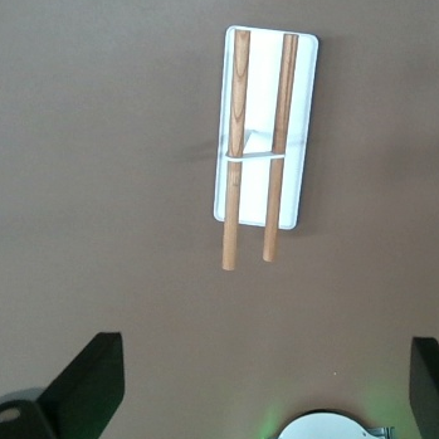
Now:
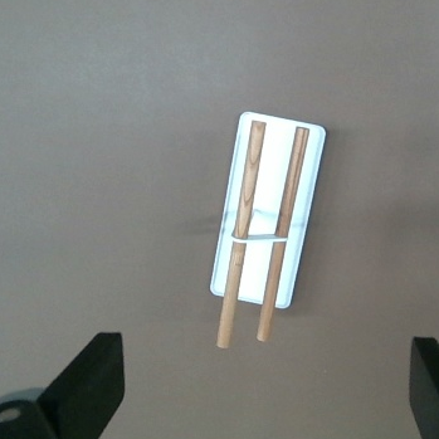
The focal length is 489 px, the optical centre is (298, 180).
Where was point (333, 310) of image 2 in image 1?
[341, 227]
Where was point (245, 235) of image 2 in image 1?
[240, 154]
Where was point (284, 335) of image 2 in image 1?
[292, 254]
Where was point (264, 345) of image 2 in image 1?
[271, 264]
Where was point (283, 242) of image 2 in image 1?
[281, 158]
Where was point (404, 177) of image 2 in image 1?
[405, 84]
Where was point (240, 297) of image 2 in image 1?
[242, 220]
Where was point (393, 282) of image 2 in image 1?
[399, 194]
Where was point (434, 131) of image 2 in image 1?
[435, 30]
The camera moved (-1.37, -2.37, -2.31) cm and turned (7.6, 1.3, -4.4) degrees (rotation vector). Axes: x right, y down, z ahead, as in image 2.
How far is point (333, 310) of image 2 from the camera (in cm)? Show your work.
Match in image 1: (341, 227)
Lens distortion: small
Corrected for the turn = (341, 227) rotated by (-7.6, -1.3, 4.4) degrees = (324, 296)
Shift in y = 296 − 310 = -14 px
Pixels from centre = 296 − 180 = 116 px
Depth = (focal length × move down − pixels from centre × move ahead) ÷ shift = (489 × (-2.37) − 116 × (-2.31)) ÷ (-14) = (-1158.93 − (-267.96)) ÷ (-14) = -890.97 ÷ (-14) = 63.6 cm
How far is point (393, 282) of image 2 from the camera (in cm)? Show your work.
Match in image 1: (399, 194)
Lens distortion: small
Corrected for the turn = (399, 194) rotated by (-7.6, -1.3, 4.4) degrees = (385, 267)
Shift in y = 267 − 282 = -15 px
Pixels from centre = 267 − 180 = 87 px
Depth = (focal length × move down − pixels from centre × move ahead) ÷ shift = (489 × (-2.37) − 87 × (-2.31)) ÷ (-15) = (-1158.93 − (-200.97)) ÷ (-15) = -957.96 ÷ (-15) = 63.9 cm
